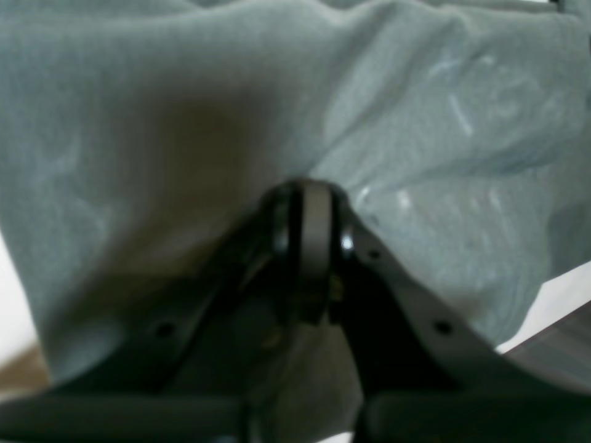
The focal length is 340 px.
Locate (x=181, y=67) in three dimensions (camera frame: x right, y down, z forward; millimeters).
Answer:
(-29, -40, 87)

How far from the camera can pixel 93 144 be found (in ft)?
0.279

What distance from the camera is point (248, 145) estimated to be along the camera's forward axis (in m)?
0.103

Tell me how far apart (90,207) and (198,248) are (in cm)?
3.1

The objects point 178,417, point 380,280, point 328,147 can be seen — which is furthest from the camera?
point 328,147

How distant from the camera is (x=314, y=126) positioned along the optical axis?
0.109 m

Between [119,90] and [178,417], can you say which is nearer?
[178,417]

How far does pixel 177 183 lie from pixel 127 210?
0.015 meters

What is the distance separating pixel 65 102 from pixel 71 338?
0.063 m

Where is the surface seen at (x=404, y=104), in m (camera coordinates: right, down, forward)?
(0.041, -0.044, 0.123)

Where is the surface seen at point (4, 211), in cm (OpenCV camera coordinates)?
(-6.8, -0.2, 8.0)

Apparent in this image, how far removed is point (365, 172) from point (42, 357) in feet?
0.384

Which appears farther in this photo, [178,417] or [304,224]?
[304,224]

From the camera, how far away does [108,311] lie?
98 mm

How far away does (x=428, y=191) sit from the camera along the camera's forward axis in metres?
0.140

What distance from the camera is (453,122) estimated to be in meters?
0.135

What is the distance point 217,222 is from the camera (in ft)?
0.351

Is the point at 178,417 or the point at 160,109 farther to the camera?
the point at 160,109

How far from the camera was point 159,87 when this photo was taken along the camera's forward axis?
0.087m

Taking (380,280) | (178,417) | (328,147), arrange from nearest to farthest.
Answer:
(178,417) → (380,280) → (328,147)

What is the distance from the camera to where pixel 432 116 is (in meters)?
0.130

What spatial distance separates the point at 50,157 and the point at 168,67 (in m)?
0.036
